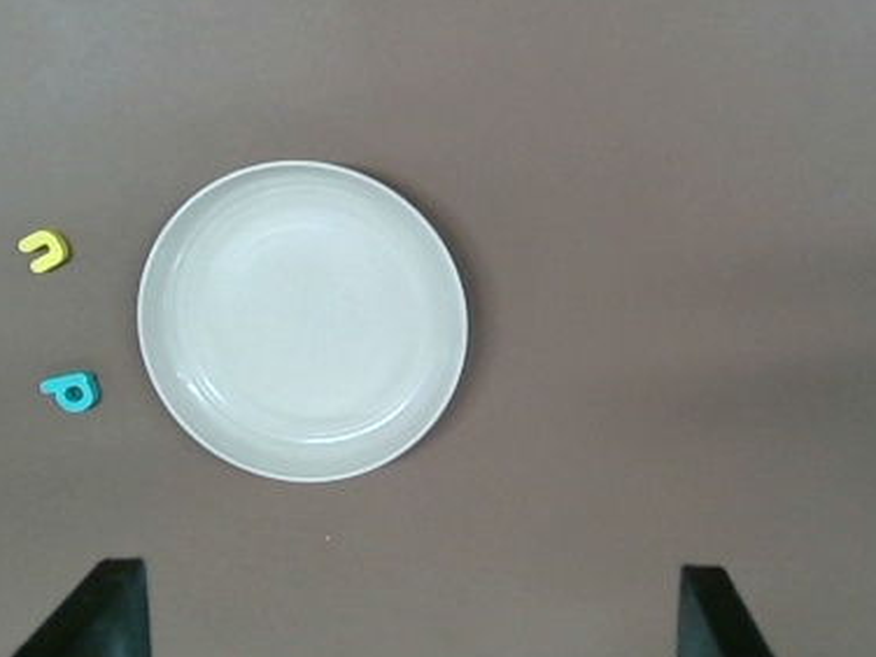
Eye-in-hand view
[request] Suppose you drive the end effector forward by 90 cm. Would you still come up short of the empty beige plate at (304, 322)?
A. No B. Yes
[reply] A.
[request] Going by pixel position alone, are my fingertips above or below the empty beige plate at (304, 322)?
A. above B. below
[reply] B.
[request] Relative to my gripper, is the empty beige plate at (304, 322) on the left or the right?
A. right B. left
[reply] B.
